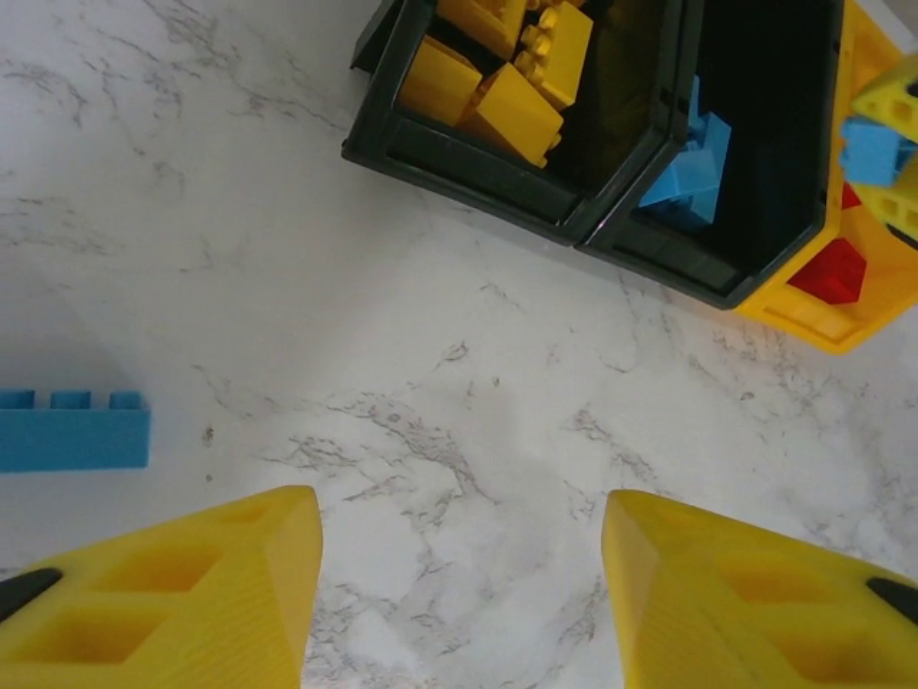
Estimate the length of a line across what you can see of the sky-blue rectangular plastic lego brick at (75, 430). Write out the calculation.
Real size ≈ 2.5 cm
Edge pixels: (75, 391), (75, 470)
Size in the image = 470 - 391 = 79 px
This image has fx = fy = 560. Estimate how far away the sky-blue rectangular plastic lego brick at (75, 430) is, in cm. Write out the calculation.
Depth = focal length * real size / size in the image = 560 * 2.5 / 79 = 17.7 cm
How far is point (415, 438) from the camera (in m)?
0.261
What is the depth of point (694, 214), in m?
0.314
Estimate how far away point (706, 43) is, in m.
0.341
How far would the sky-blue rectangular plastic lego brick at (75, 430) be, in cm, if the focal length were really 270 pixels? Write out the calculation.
Depth = focal length * real size / size in the image = 270 * 2.5 / 79 = 8.5 cm
